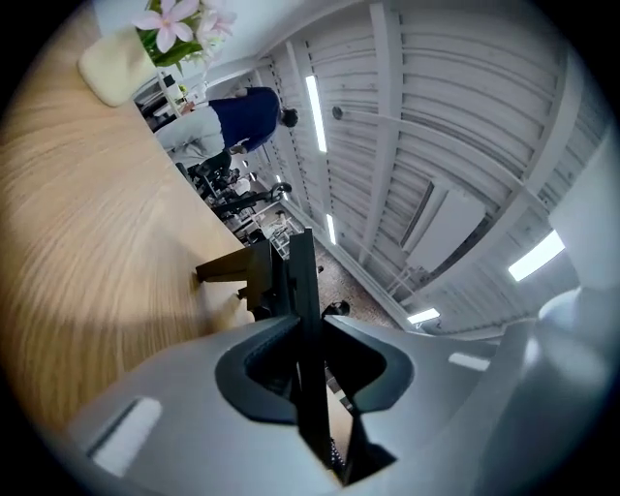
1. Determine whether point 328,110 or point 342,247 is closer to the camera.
Weighing point 328,110 against point 342,247 for camera distance, the nearer is point 328,110.
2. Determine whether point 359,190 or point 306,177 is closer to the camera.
Weighing point 359,190 against point 306,177 for camera distance, the nearer is point 359,190.
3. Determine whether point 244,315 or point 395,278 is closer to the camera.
Weighing point 244,315 against point 395,278 for camera distance, the nearer is point 244,315.
